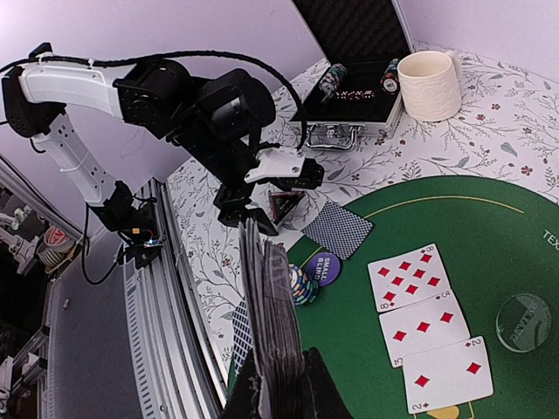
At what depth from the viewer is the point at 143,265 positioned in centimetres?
55.6

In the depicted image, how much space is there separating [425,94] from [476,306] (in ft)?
0.998

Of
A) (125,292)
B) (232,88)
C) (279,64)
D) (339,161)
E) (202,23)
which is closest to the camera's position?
(232,88)

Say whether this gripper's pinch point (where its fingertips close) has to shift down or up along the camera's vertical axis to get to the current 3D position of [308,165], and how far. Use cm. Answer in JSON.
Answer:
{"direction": "up", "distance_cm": 10.4}

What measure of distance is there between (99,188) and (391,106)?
53.4cm

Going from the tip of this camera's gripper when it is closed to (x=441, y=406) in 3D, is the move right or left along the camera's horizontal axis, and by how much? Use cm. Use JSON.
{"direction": "right", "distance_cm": 14.9}

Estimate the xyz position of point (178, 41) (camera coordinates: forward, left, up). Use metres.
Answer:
(0.628, 0.253, 0.412)

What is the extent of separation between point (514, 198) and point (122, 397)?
2.131ft

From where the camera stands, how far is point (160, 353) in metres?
0.405

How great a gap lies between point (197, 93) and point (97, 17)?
1.665 ft

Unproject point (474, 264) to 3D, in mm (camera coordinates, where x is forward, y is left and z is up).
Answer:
(274, -211, -61)

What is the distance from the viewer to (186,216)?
23.37 inches

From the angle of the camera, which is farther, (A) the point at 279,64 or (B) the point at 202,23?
(A) the point at 279,64

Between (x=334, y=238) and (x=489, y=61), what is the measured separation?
479mm

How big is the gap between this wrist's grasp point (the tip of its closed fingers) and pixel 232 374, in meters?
0.295

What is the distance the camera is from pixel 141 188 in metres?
0.794

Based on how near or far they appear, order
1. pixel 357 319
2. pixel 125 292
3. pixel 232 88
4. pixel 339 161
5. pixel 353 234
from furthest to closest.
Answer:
pixel 125 292 → pixel 339 161 → pixel 353 234 → pixel 357 319 → pixel 232 88

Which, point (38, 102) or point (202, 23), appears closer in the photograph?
point (38, 102)

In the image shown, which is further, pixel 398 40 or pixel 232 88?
pixel 398 40

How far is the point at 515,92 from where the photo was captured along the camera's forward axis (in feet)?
1.212

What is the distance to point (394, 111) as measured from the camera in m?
0.443

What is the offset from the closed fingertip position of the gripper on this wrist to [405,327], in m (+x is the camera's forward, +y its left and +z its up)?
(0.179, -0.127, -0.071)

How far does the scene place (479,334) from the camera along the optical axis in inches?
9.04

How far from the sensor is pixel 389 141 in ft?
1.464

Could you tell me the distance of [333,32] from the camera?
0.540m

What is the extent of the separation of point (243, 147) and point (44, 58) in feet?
1.035

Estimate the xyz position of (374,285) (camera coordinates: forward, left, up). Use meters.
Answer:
(0.318, -0.105, -0.087)
